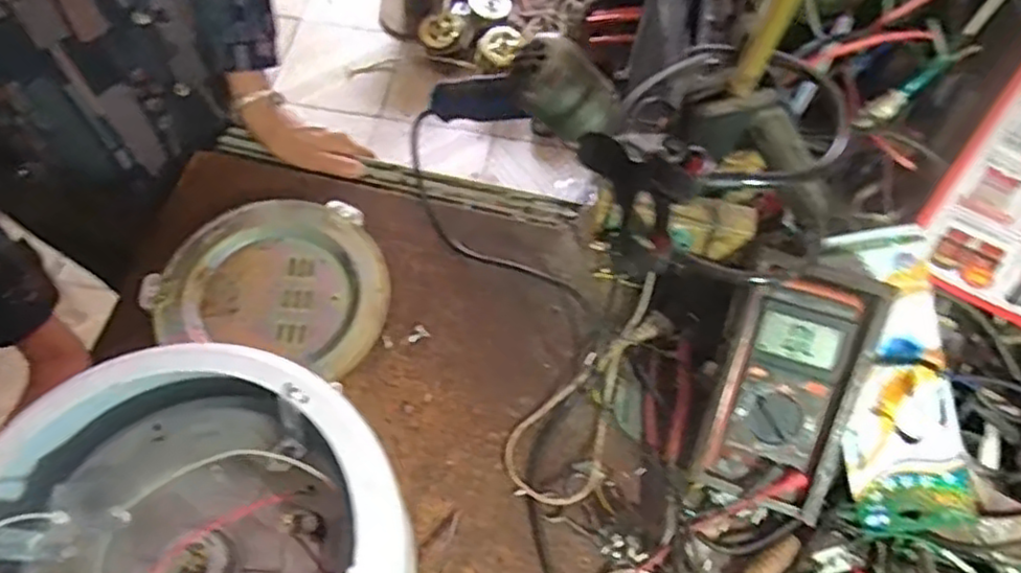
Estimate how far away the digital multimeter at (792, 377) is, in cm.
58.2
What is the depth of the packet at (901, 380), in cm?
57.6
